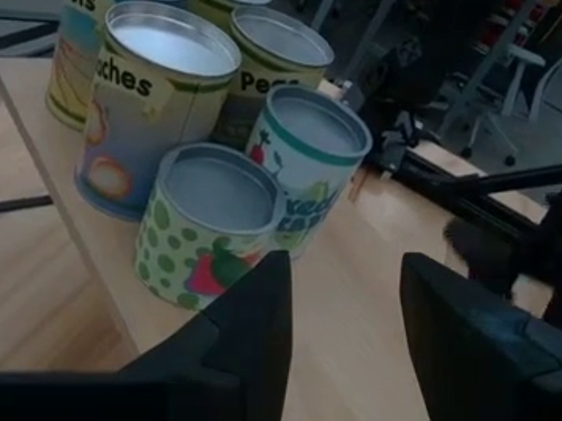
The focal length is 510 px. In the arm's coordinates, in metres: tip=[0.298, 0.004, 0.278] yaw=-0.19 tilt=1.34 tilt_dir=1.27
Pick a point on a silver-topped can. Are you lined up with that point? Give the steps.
Silver-topped can: pixel (311, 141)
Spot straight below the gripper: below the image
Offset right in the image ≈ 0.016 m
Offset up in the image ≈ 0.158 m
Image right, in the arm's axes = (cos(yaw), sin(yaw)) = (cos(-0.19), sin(-0.19)) = (0.982, -0.189)
Image up, in the arm's axes = (-sin(yaw), cos(yaw)) = (0.189, 0.982)
Move = offset right × image right + offset up × image up = 0.016 × (0.982, -0.189) + 0.158 × (0.189, 0.982) = (0.046, 0.152) m
Goal = tip + move = (0.298, 0.004) + (0.046, 0.152) = (0.344, 0.156) m
Length of the move = √(0.046² + 0.152²) = 0.159 m
Lined up (within 0.02 m)? 0.159 ≥ 0.02, so no
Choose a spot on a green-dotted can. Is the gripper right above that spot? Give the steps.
Green-dotted can: pixel (217, 202)
Spot straight below the gripper: below the image
Offset right in the image ≈ -0.020 m
Offset up in the image ≈ 0.117 m
Image right, in the arm's axes = (cos(yaw), sin(yaw)) = (cos(-0.19), sin(-0.19)) = (0.982, -0.189)
Image up, in the arm's axes = (-sin(yaw), cos(yaw)) = (0.189, 0.982)
Move = offset right × image right + offset up × image up = -0.020 × (0.982, -0.189) + 0.117 × (0.189, 0.982) = (0.002, 0.119) m
Goal = tip + move = (0.298, 0.004) + (0.002, 0.119) = (0.300, 0.123) m
Length of the move = √(0.002² + 0.119²) = 0.119 m
Lined up (within 0.02 m)? 0.119 ≥ 0.02, so no
